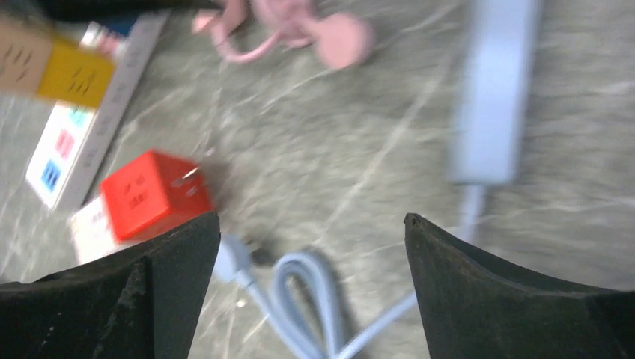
From the camera's view, the space between the block located at (155, 198) and the pink power strip located at (340, 34) lies on which side of the pink power strip located at (340, 34), right or left? left
A speaker who always confuses left and right asks for 'the right one' of the pink power strip located at (340, 34) and the block located at (155, 198) in this picture. Which do they actually want, the block located at (155, 198) or the pink power strip located at (340, 34)? the block
